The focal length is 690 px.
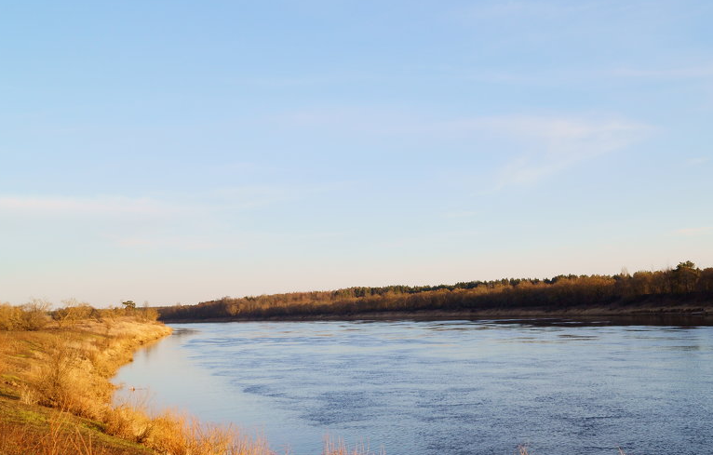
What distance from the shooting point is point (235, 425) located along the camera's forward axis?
70.8ft

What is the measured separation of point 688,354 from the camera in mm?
35111

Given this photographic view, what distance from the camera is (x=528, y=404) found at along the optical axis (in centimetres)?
2321

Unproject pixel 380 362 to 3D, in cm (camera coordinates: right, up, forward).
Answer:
(149, -828, 4215)

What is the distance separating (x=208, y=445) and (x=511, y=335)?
4974 cm

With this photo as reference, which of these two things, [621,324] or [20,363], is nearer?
[20,363]

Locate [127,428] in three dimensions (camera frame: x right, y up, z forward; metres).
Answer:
(-5.29, -4.70, 16.45)

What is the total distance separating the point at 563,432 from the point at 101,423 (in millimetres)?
11783

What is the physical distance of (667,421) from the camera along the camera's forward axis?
19.1 metres

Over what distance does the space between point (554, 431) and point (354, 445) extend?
5514 mm

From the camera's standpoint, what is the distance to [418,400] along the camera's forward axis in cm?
2559

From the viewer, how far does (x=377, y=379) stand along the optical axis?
33.2 m

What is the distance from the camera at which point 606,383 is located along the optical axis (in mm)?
26767

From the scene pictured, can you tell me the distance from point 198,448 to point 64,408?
6.06 m

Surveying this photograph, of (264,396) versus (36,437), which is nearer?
(36,437)

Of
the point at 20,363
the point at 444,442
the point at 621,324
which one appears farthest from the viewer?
the point at 621,324

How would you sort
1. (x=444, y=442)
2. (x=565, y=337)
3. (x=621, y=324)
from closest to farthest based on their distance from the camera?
1. (x=444, y=442)
2. (x=565, y=337)
3. (x=621, y=324)

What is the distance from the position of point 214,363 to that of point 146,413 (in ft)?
90.0

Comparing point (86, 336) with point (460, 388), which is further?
point (86, 336)

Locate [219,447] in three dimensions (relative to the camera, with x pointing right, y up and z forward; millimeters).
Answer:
(-2550, -4124, 13076)

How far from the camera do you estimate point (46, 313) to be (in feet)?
195

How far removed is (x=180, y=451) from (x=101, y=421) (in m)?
4.54

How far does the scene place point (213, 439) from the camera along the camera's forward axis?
13892mm
